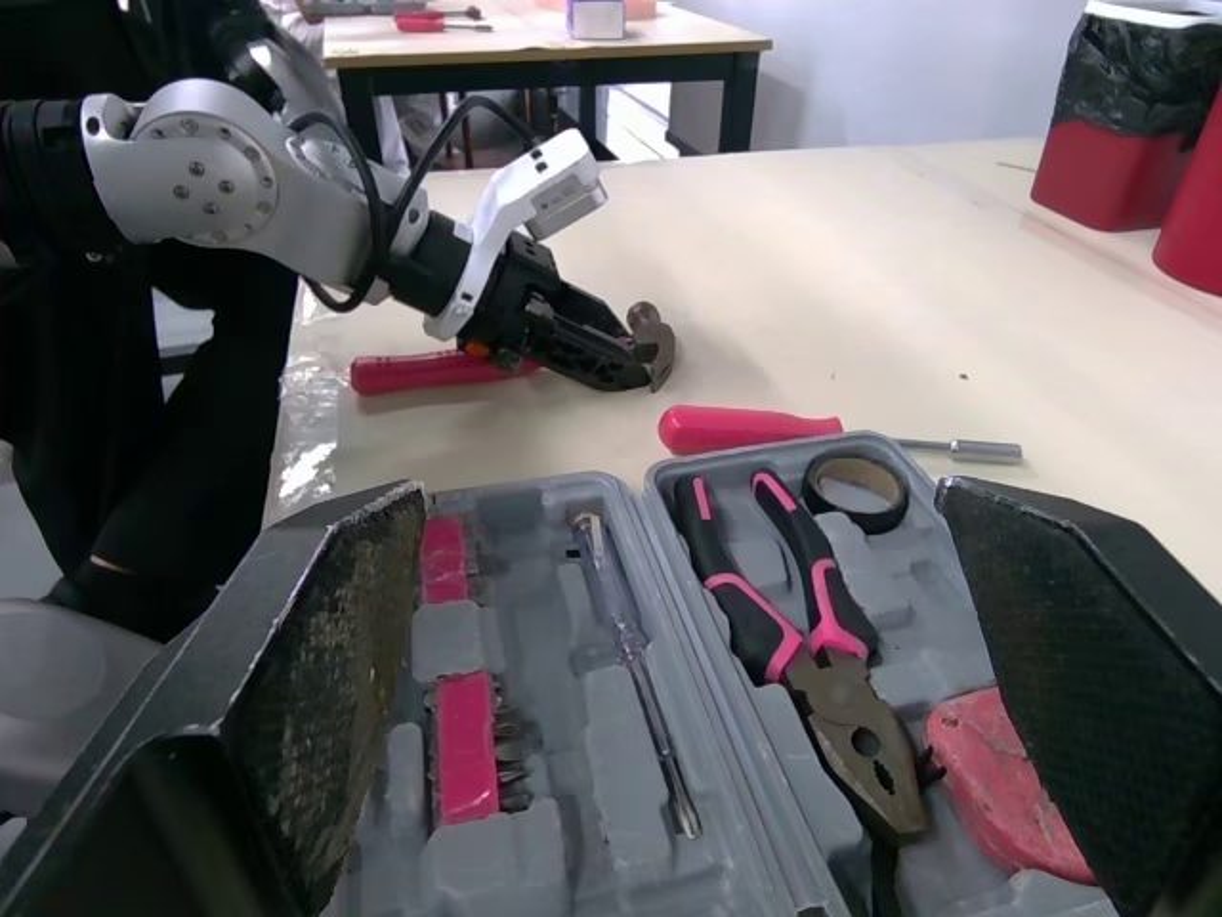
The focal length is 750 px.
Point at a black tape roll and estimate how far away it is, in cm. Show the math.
Pixel: (846, 467)
Edge pixels: (806, 471), (906, 509)
Size in pixels = sqrt((906 - 806)^2 + (509 - 471)^2) = 107 px
Actual size: about 4.2 cm
Depth = focal length * actual size / size in pixels = 750 * 4.2 / 107 = 29.4 cm
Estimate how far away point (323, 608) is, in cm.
6.8
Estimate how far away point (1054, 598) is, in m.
0.075
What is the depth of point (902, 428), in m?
0.369
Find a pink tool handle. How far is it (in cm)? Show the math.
Pixel: (690, 430)
Edge pixels: (659, 429), (842, 429)
Size in pixels = 842 - 659 = 183 px
Actual size: about 8.5 cm
Depth = focal length * actual size / size in pixels = 750 * 8.5 / 183 = 34.8 cm
